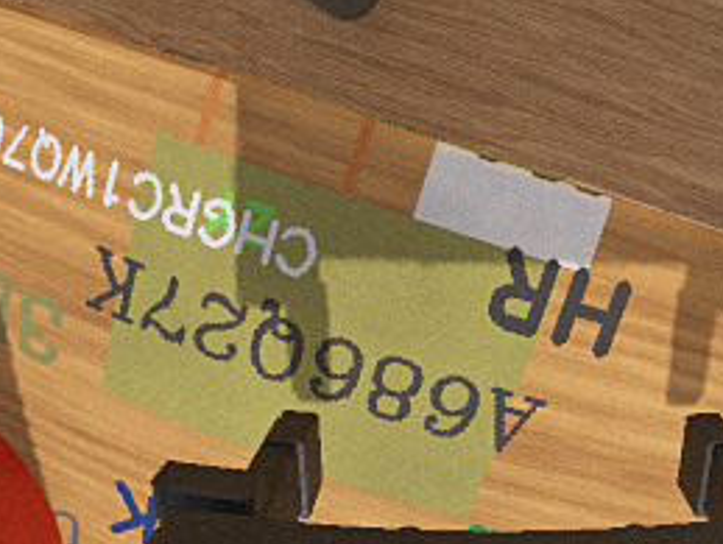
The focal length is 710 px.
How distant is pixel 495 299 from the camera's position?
0.162m

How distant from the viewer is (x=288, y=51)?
91.6 centimetres

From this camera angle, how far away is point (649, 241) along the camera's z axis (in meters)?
0.154

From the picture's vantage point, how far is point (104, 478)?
18.9 cm

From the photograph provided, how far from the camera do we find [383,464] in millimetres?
175

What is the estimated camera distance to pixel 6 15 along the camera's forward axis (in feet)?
0.542

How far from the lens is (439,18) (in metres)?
0.877
